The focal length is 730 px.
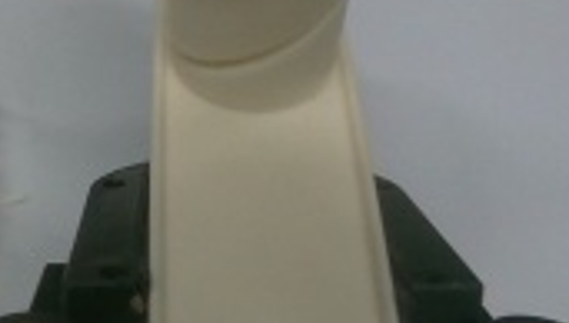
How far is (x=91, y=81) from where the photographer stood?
0.204 m

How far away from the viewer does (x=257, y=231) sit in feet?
0.276

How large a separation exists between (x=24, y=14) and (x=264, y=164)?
0.500ft

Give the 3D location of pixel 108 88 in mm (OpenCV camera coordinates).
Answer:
(-51, -21, 203)

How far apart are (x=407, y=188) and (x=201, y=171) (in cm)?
12.9

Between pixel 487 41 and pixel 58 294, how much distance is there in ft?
0.677

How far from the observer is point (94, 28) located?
0.217 m

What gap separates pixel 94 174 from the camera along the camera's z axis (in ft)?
0.607

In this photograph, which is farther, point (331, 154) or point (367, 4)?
point (367, 4)

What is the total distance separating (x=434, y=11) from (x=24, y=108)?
0.144 m

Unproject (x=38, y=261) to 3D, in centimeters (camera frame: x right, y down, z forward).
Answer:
(-5.9, 2.4, 16.6)

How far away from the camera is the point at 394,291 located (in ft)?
0.270

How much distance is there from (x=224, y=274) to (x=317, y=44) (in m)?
0.031

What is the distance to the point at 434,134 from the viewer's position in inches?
8.82

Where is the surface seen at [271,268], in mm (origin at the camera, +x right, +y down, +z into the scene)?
(-2, 12, 81)

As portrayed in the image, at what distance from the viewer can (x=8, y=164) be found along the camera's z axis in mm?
180

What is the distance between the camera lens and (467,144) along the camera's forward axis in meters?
0.225

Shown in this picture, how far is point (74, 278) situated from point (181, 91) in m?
0.031

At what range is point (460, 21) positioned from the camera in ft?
0.853
